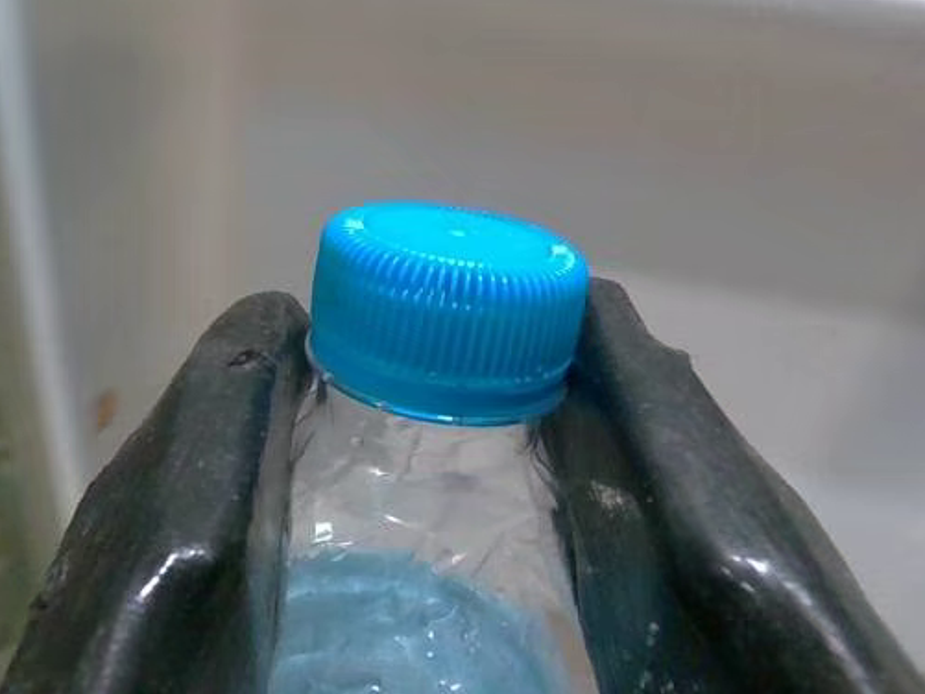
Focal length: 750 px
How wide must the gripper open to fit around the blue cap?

~29 mm

